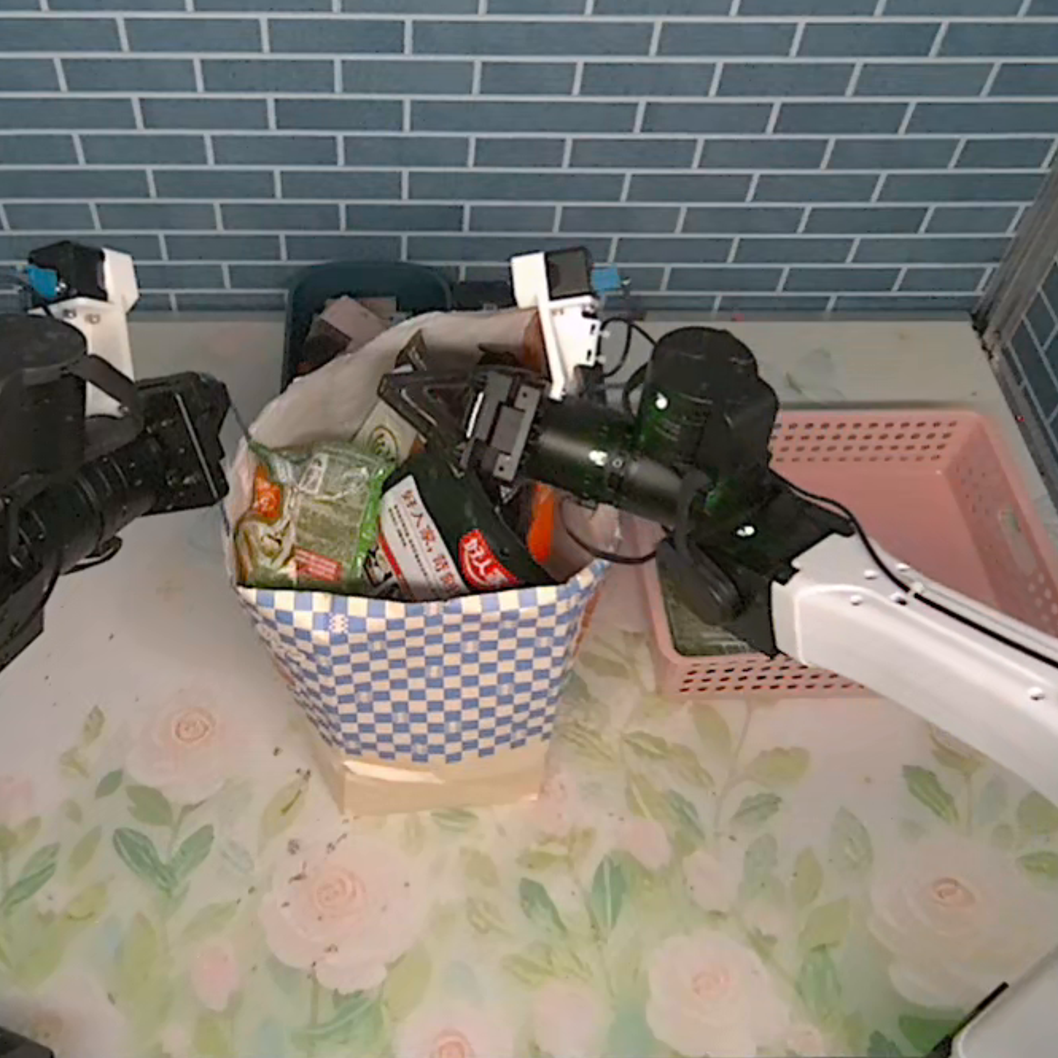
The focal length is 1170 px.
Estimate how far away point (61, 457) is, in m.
0.508
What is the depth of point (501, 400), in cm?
67.5
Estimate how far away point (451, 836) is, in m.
0.888
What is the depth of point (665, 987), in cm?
82.2
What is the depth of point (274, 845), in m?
0.883
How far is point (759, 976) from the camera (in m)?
0.829
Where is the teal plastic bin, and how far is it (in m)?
(361, 277), 1.209 m
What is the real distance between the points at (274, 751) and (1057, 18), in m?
0.910
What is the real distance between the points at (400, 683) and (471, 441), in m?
0.183
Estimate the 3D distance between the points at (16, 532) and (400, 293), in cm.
76.9
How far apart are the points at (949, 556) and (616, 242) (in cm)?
43.7
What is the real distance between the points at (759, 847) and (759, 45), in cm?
66.9
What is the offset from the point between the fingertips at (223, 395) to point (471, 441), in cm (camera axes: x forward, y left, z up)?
-1.3, -14.6, -2.7
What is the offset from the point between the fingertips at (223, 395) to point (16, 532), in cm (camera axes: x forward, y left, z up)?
-20.3, 5.7, -6.2
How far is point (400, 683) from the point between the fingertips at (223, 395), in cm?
22.4
